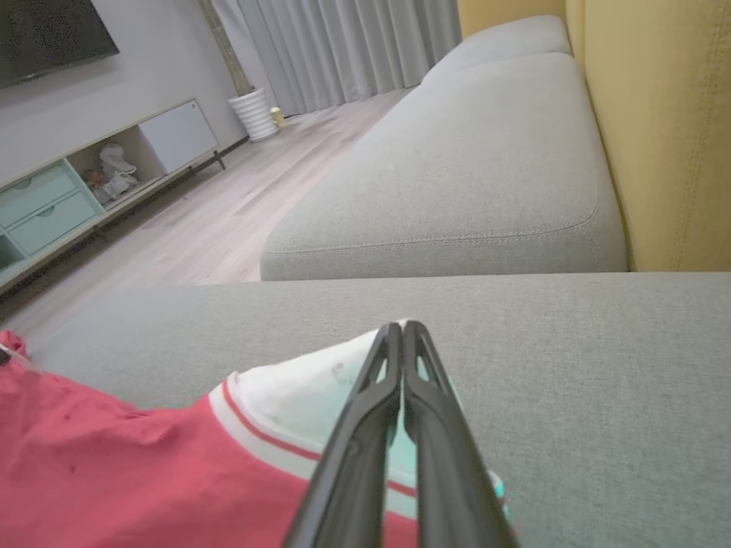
Quick one: the cabinet at (33, 202) or the spot at pixel (343, 222), which is farther out from the camera?
(A) the spot at pixel (343, 222)
(B) the cabinet at (33, 202)
(B) the cabinet at (33, 202)
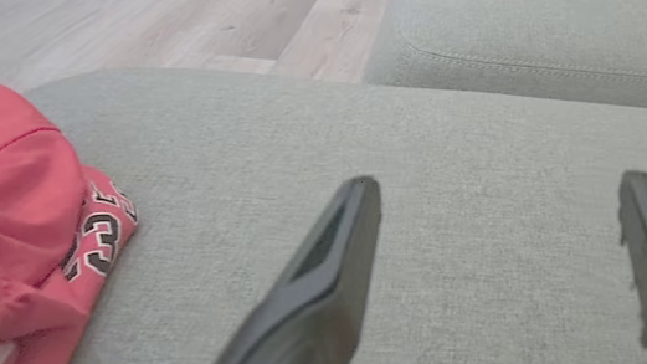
Quick one: the spot at pixel (437, 283) or the spot at pixel (49, 30), which is farther out from the camera?
(A) the spot at pixel (49, 30)
(B) the spot at pixel (437, 283)
(A) the spot at pixel (49, 30)
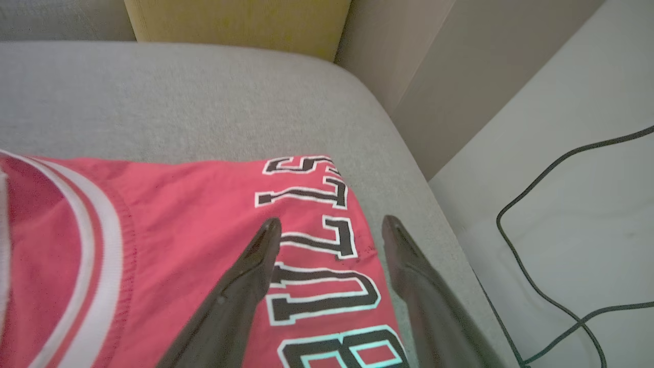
Quick one: the garment at (194, 240) or the pale floor at (562, 204), which is farther out from the camera?
(A) the garment
(B) the pale floor
(B) the pale floor
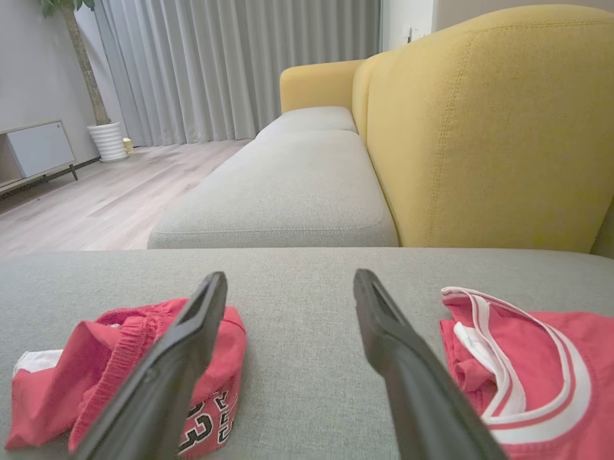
Quick one: the shorts at (93, 357) or the spot at pixel (473, 172), which is farther out from the camera?
(A) the shorts at (93, 357)
(B) the spot at pixel (473, 172)
(B) the spot at pixel (473, 172)
